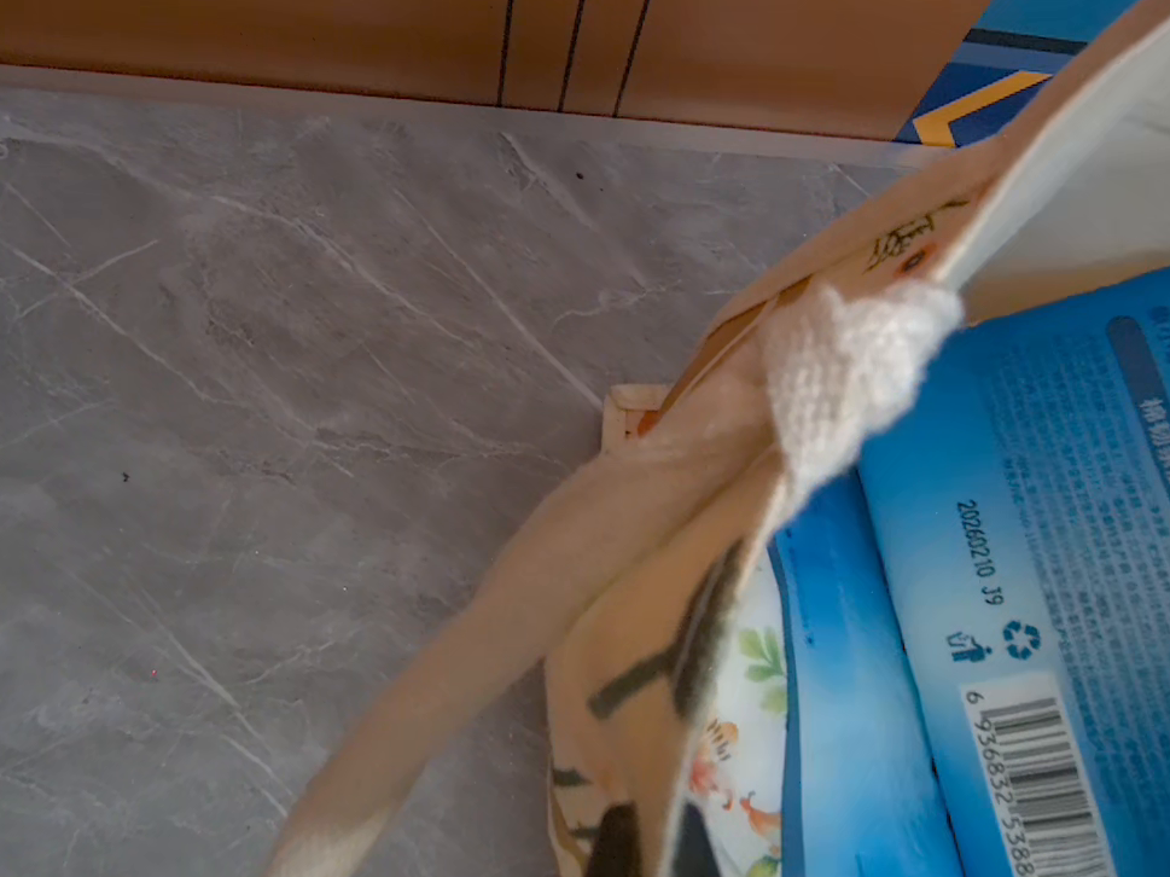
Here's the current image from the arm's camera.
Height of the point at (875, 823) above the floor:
16.8 centimeters
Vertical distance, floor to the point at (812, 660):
16.9 centimeters
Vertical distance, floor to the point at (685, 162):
0.0 centimeters
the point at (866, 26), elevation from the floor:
6.8 centimeters
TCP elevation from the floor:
25.9 centimeters
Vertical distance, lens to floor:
36.4 centimeters
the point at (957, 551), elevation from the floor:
18.8 centimeters
